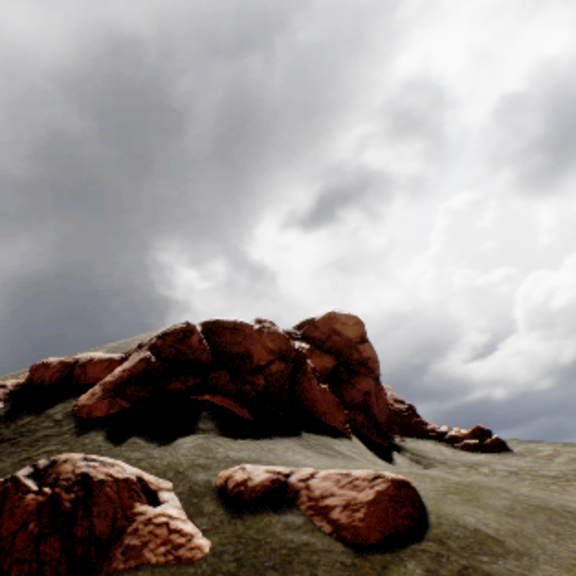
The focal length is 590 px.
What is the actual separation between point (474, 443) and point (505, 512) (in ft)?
63.0

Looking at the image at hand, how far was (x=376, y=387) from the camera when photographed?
114ft

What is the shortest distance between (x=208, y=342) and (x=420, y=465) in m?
11.8

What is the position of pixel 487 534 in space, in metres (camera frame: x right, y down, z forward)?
(4.35, 5.58, 13.24)

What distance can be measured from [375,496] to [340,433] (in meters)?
11.1

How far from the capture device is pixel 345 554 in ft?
39.6

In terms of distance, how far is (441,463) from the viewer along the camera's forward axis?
93.9 feet

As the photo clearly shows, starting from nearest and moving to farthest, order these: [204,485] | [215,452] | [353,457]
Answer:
[204,485], [215,452], [353,457]

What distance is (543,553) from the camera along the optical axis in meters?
13.1

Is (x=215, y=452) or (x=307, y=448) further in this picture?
(x=307, y=448)

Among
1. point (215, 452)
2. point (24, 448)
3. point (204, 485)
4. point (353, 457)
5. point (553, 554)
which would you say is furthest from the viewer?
point (353, 457)

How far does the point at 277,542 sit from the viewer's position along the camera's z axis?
41.5ft

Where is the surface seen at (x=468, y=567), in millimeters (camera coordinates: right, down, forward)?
(3581, 5683, 11762)

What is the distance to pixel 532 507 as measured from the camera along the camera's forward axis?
1630 centimetres

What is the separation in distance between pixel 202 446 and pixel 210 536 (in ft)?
15.8

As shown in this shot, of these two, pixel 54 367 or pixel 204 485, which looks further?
pixel 54 367

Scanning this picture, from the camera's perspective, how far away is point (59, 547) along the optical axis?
12.1m

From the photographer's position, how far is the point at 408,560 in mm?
11902

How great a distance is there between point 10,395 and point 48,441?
631cm

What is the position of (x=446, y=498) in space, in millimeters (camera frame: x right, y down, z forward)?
(4123, 5686, 15775)

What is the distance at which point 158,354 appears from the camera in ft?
76.4

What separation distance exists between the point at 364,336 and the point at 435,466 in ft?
30.6
